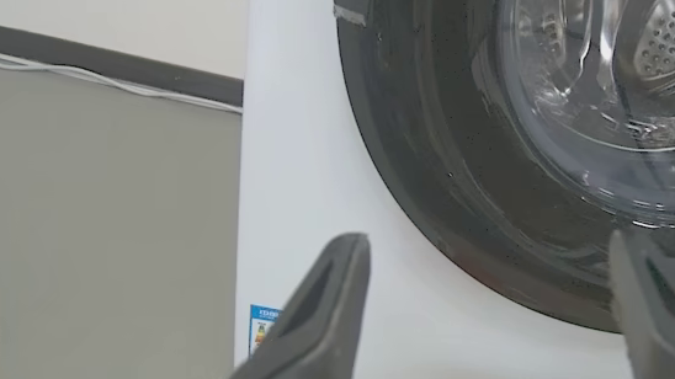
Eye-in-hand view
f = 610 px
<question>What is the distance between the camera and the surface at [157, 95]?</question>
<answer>approx. 110.4 cm</answer>
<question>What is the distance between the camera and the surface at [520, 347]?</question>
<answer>approx. 53.6 cm</answer>
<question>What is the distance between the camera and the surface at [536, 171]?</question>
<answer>approx. 40.7 cm</answer>
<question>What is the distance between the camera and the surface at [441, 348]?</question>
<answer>approx. 55.5 cm</answer>
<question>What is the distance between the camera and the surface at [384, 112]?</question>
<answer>approx. 38.6 cm</answer>
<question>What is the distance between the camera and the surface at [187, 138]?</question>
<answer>approx. 101.3 cm</answer>
